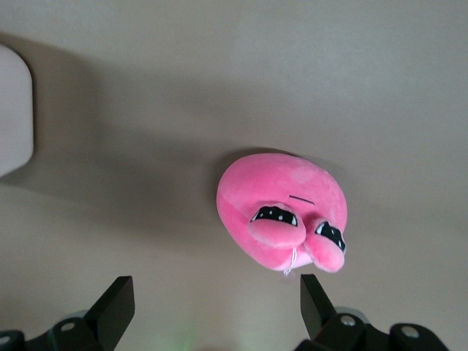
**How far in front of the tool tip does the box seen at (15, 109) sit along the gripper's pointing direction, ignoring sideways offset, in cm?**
Depth-wise, along the approach, the box seen at (15, 109) lies in front of the fingers by 26.0 centimeters.

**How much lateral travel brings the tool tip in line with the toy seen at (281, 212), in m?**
Measured sideways from the fingers, the position of the toy seen at (281, 212) is 0.063 meters right.

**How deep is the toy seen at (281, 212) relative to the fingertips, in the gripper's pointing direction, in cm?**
The along-axis distance from the fingertips to the toy seen at (281, 212) works out to 15.6 centimeters.

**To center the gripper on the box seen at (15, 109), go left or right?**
Compared with the jaws, the box seen at (15, 109) is off to the left.

